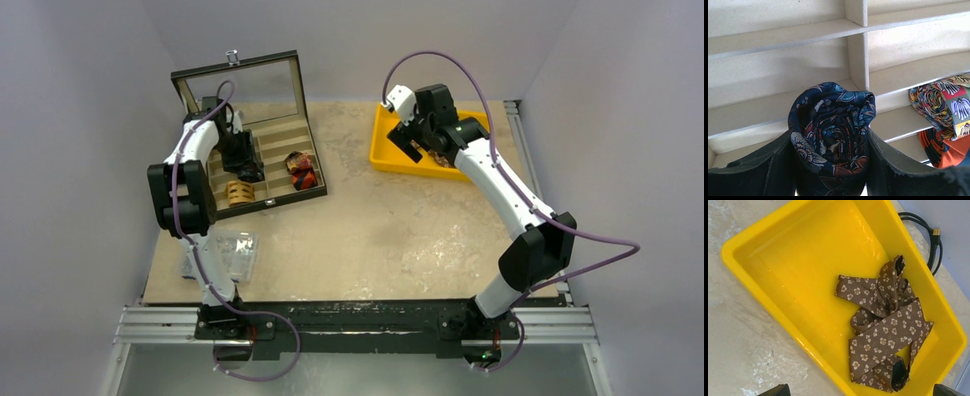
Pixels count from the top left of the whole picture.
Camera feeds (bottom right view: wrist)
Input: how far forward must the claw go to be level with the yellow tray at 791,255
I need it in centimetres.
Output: 24.8 centimetres
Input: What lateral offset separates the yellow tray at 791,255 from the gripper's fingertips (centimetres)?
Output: 10.1 centimetres to the left
